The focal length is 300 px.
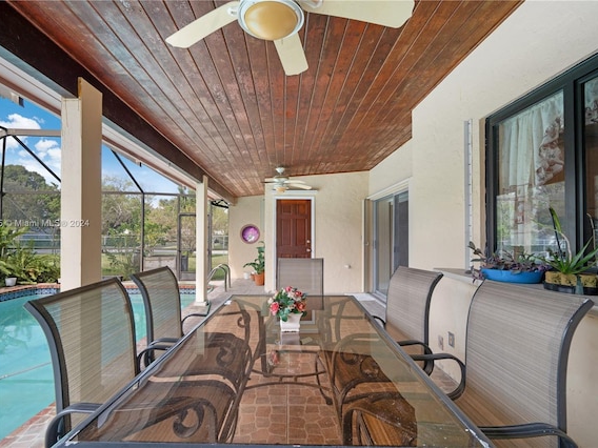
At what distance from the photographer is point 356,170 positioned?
6392mm

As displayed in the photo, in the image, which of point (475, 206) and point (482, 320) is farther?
point (475, 206)

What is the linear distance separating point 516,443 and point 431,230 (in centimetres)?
213

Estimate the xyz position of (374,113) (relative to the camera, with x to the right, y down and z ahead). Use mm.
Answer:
(789, -1172, 3222)

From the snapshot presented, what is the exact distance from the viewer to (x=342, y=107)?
300cm

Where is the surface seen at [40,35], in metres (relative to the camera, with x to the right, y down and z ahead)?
(-1.47, -1.08, 1.69)

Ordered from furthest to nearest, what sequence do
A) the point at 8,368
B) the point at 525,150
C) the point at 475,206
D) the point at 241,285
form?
the point at 241,285 → the point at 8,368 → the point at 475,206 → the point at 525,150

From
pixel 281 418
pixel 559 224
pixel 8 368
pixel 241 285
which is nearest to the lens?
pixel 281 418

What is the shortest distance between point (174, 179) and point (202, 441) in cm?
611

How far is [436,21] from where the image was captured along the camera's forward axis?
1.83 meters

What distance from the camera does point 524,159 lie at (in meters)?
2.02

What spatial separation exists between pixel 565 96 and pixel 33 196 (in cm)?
928

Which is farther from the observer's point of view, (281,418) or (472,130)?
(472,130)

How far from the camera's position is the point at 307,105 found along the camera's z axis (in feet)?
9.59

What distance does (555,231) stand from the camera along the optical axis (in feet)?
5.77

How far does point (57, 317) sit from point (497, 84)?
2.83 m

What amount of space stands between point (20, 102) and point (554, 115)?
4.59m

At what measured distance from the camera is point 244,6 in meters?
1.17

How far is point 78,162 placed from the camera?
2055mm

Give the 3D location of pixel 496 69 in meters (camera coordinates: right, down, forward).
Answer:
(1.35, -1.06, 2.12)

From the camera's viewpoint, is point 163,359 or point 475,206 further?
point 475,206

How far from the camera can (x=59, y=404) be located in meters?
1.08

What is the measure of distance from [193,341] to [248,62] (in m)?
1.86
